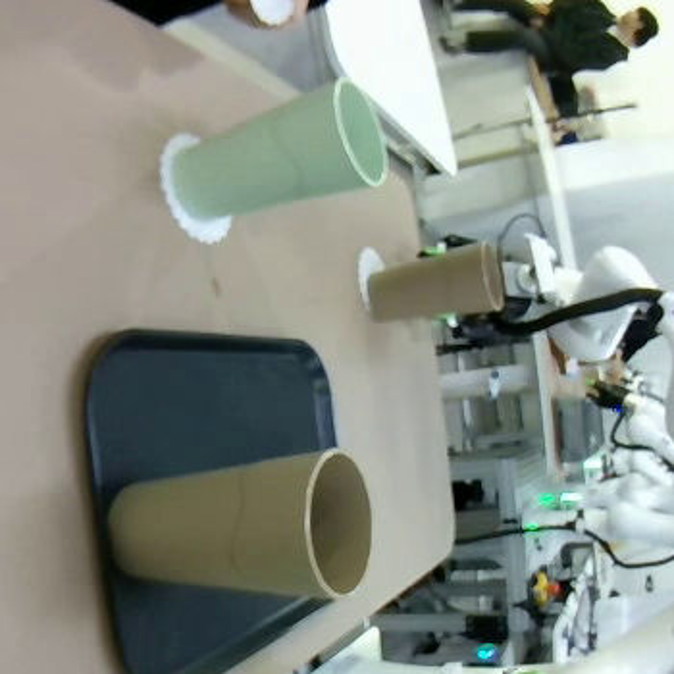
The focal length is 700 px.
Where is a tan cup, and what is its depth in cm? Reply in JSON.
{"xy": [280, 526], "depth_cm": 36.6}
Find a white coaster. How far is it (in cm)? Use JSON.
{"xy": [207, 230], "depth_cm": 57.8}
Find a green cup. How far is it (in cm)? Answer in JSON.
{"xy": [318, 147], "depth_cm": 46.9}
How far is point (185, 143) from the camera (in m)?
0.563
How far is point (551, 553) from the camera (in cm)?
224.7
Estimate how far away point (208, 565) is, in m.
0.404
